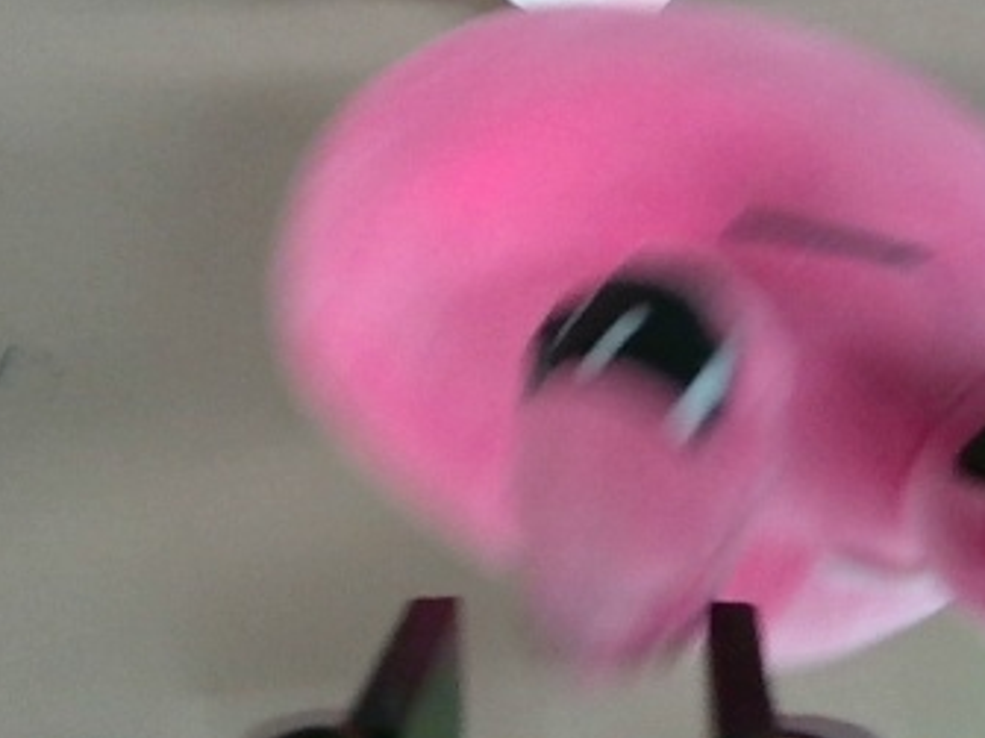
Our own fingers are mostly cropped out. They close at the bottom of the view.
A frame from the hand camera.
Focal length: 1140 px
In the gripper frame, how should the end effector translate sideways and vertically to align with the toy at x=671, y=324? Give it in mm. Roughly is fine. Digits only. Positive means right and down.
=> [14, -47]
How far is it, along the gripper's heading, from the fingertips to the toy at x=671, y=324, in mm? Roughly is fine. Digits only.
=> 68
